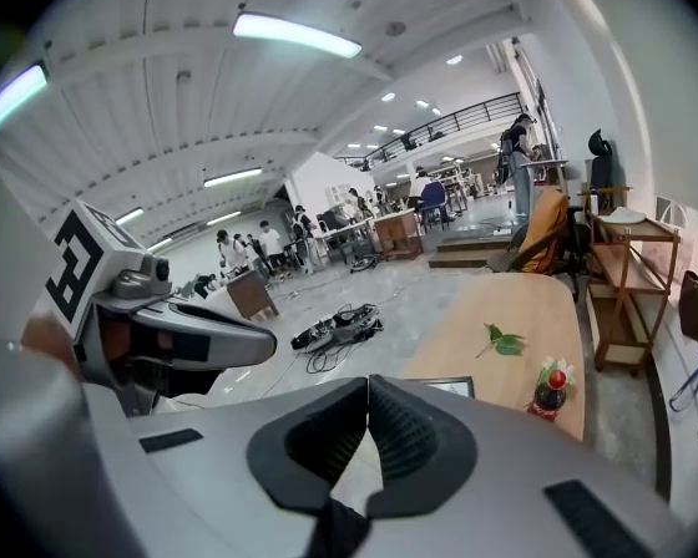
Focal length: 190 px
From the viewpoint of this photo, the surface at (x=305, y=369) is 1.5 m away.
Behind the surface at (x=345, y=334), at a greater camera distance, sits the surface at (x=314, y=303), by 1.2 m.
Of the surface at (x=406, y=202) and the surface at (x=279, y=299), the one in front from the camera's view is the surface at (x=406, y=202).
